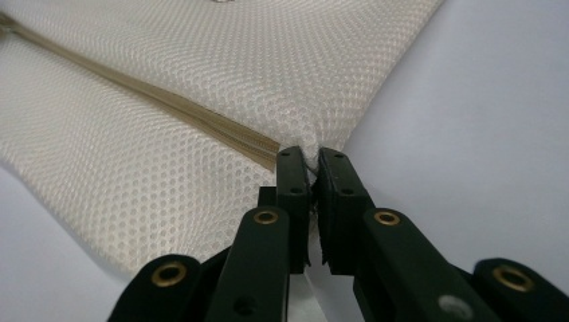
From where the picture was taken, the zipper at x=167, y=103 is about 15.1 centimetres away.
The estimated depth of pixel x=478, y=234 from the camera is 11.5 centimetres.
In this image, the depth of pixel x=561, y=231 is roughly 11.2 centimetres.
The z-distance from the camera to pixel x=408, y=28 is 15.2 centimetres.
